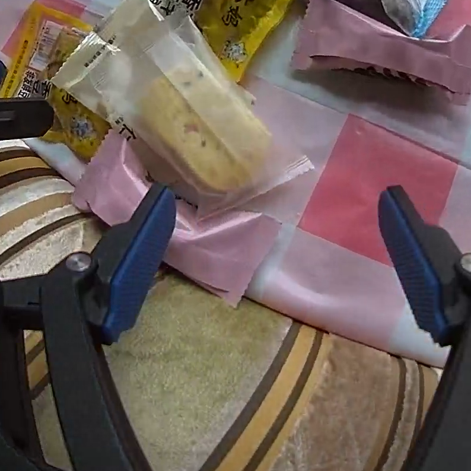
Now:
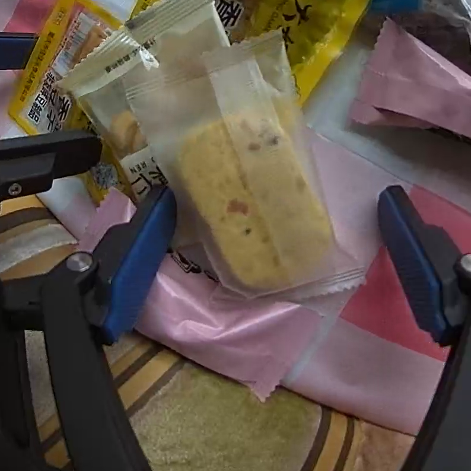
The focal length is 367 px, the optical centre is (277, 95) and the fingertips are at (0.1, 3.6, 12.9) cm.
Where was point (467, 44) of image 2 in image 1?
[378, 1]
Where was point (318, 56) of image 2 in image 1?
[261, 26]
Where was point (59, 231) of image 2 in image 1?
[54, 182]
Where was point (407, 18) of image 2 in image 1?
out of view
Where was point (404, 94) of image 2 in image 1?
[330, 42]
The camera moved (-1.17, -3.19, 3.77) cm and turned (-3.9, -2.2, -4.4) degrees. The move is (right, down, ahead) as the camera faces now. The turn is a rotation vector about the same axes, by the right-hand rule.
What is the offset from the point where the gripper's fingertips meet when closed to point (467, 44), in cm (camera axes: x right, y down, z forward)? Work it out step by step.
In image 1: (378, 1)
Lens distortion: too large to triangulate
Depth ≈ 11.7 cm
Right of the camera ≈ 6.7 cm
Down from the camera ≈ -1.8 cm
From the fingertips = (right, down, depth) − fingertips = (6.7, -1.8, 11.7) − (0.1, 3.6, 12.9) = (6.6, -5.4, -1.2) cm
Would closing now pinch that exact spot? no
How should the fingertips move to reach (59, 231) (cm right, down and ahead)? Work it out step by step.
In image 1: (54, 182)
Lens distortion: too large to triangulate
Depth ≈ 12.4 cm
Right of the camera ≈ -9.0 cm
Down from the camera ≈ 5.6 cm
From the fingertips = (right, down, depth) − fingertips = (-9.0, 5.6, 12.4) − (0.1, 3.6, 12.9) = (-9.1, 2.0, -0.5) cm
Would closing now pinch that exact spot? no
